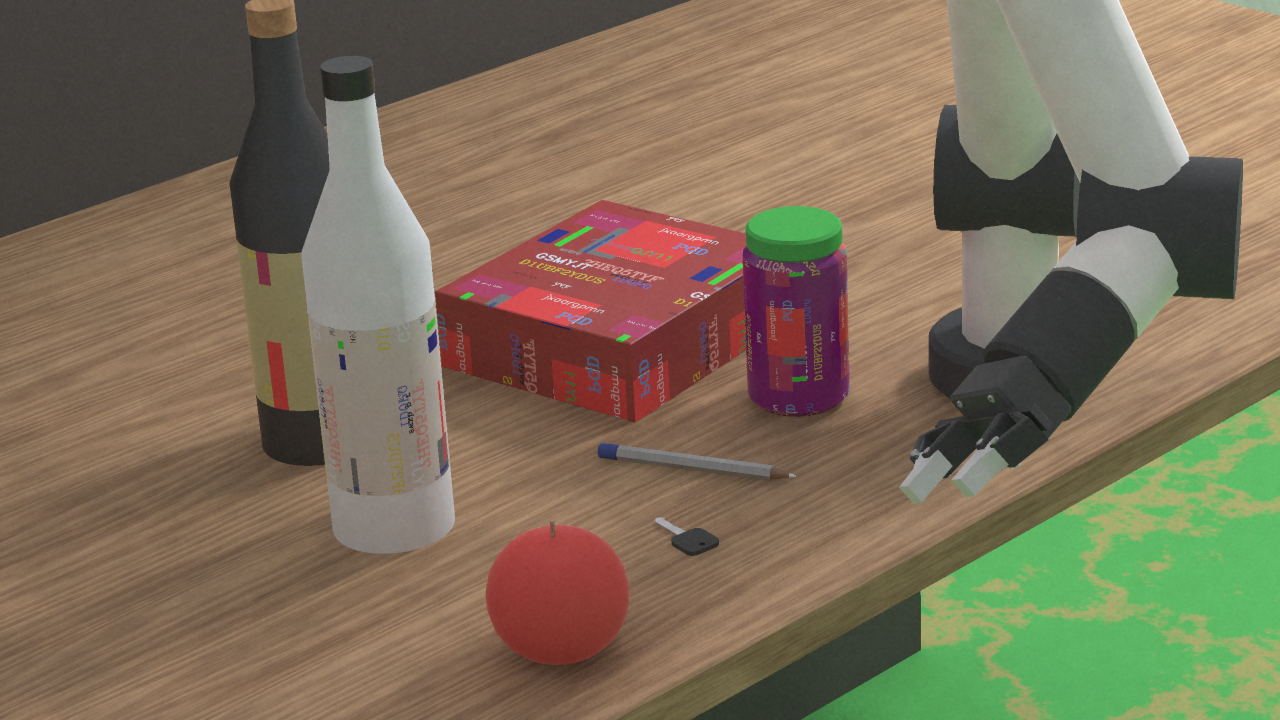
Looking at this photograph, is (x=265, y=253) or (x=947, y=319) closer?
(x=265, y=253)

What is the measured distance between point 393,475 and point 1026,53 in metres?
0.450

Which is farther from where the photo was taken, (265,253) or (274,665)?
(265,253)

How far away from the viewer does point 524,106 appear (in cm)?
236.7

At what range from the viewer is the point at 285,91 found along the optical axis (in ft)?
5.550

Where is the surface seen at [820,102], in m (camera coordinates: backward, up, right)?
(-2.338, 0.220, 0.154)

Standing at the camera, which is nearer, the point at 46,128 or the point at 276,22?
the point at 276,22

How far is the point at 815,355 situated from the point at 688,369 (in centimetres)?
10.5

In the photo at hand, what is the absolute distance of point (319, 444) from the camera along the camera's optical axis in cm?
177.1

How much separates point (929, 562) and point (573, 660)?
249 millimetres

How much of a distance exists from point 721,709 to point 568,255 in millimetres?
1130

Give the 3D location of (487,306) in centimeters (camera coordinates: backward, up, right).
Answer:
(-185.1, 3.6, -10.3)

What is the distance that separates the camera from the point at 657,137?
228.3 cm

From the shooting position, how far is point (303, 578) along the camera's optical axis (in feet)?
5.398

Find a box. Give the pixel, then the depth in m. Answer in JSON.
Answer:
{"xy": [601, 310], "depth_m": 1.833}

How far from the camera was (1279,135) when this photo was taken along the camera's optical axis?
2214 mm

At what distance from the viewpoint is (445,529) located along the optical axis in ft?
5.523

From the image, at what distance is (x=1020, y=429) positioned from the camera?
1.476m

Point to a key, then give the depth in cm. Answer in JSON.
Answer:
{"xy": [689, 538], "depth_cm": 165.9}
